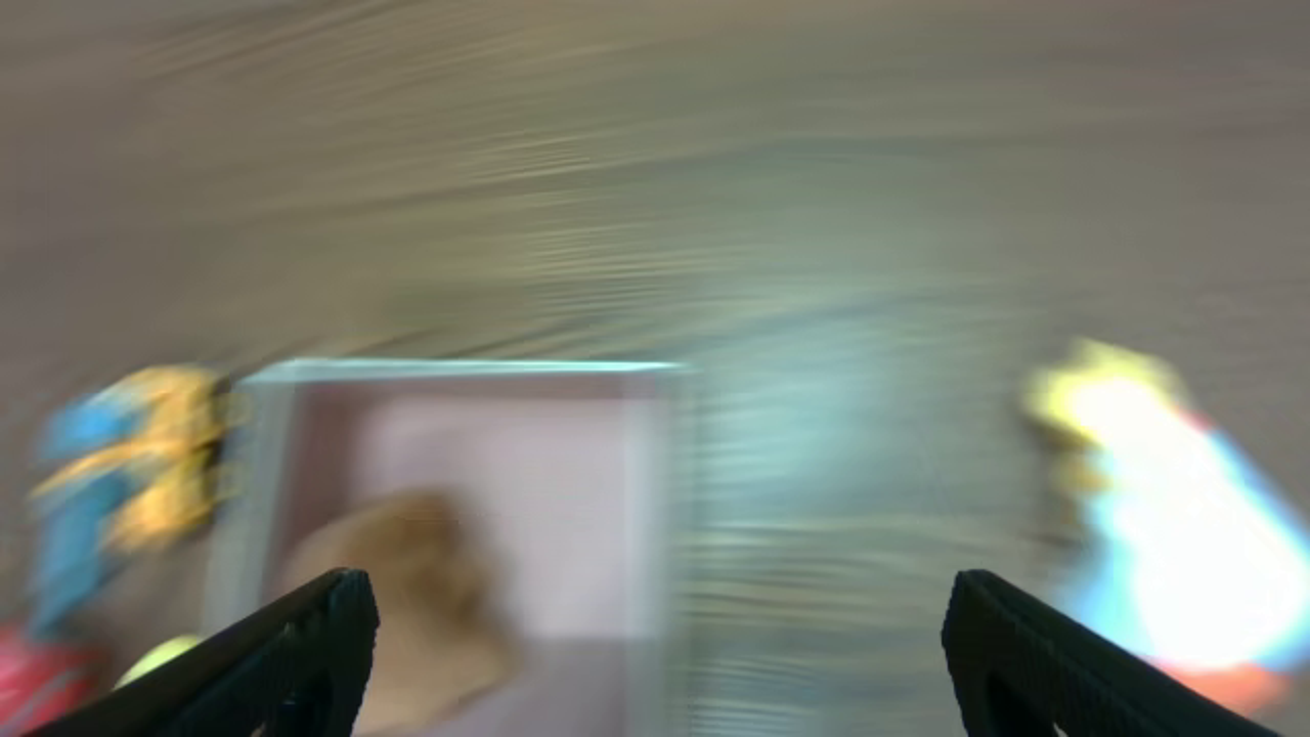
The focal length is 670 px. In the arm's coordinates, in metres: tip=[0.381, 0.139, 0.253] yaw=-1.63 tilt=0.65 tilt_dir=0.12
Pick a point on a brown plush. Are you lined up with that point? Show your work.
Brown plush: pixel (443, 654)
Where the gripper would land if it went straight down: (717, 533)
Error right in the image ≈ -0.121 m
Error up in the image ≈ -0.053 m
Image right, in the arm's axes = (cos(yaw), sin(yaw)) = (cos(-1.63), sin(-1.63)) = (-0.059, -0.998)
Image up, in the arm's axes = (-sin(yaw), cos(yaw)) = (0.998, -0.059)
Move = error right * image right + error up * image up = -0.121 * (-0.059, -0.998) + (-0.053) * (0.998, -0.059) = (-0.046, 0.124) m
Target = tip + move = (0.381, 0.139) + (-0.046, 0.124) = (0.335, 0.263) m
Distance to move = sqrt((-0.046)^2 + 0.124^2) = 0.132 m
Lined up (within 0.02 m)? 0.132 >= 0.02, so no
